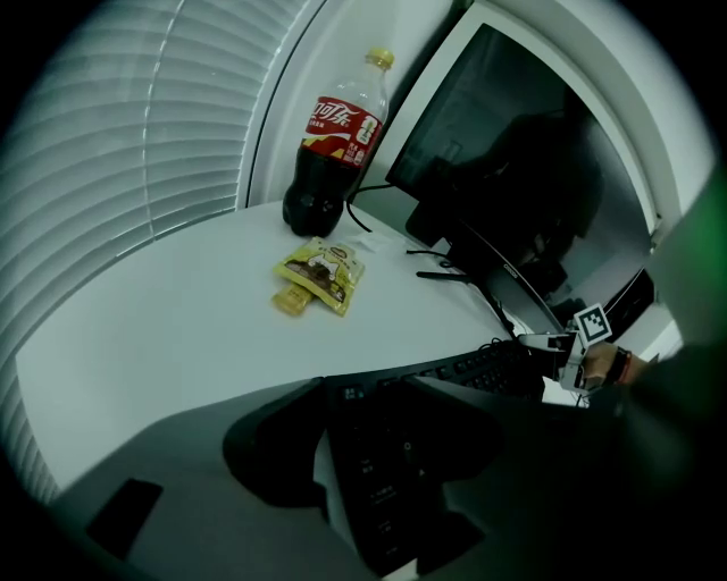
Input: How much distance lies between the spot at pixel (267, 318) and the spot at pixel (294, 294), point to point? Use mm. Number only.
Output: 31
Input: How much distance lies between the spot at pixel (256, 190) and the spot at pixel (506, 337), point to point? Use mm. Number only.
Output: 588
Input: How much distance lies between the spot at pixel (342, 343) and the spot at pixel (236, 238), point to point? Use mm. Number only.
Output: 163
